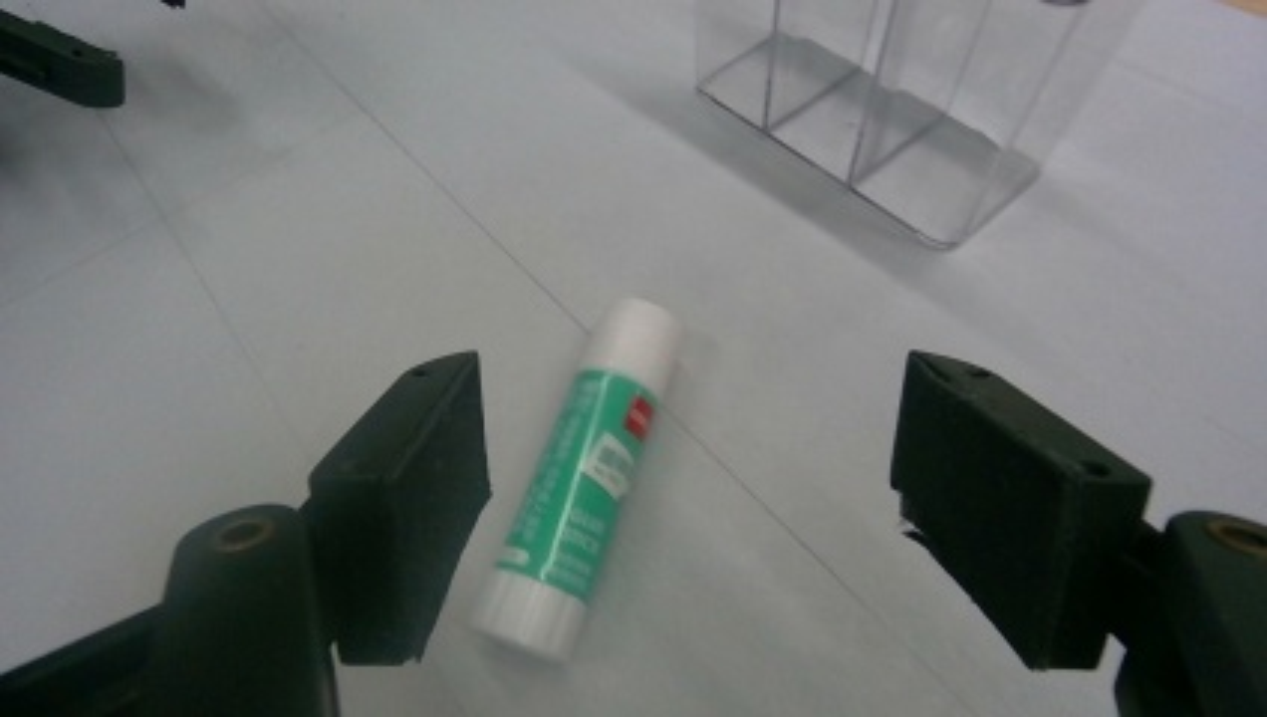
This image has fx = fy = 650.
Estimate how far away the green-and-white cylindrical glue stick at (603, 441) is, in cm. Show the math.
Real size ~ 9.6 cm
Edges: (516, 646), (660, 308)
Size in the image = sqrt((660 - 516)**2 + (646 - 308)**2) = 367 px
Depth = focal length * real size / size in the image = 650 * 9.6 / 367 = 17.0 cm
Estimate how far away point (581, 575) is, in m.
0.155
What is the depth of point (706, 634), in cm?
16.5
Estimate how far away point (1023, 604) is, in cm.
7.3
